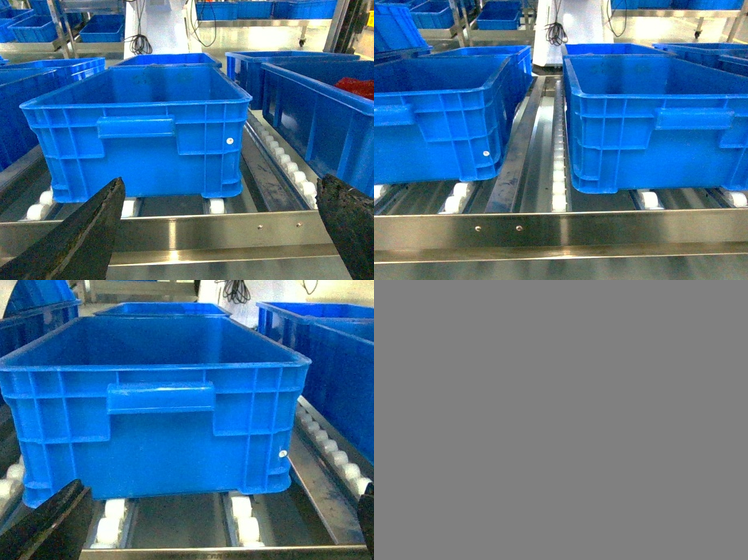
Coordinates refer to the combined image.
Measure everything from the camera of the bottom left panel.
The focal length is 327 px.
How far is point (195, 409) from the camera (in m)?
0.31
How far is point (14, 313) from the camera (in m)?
0.68
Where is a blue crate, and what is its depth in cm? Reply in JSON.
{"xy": [152, 409], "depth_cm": 31.0}
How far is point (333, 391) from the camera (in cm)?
58.5
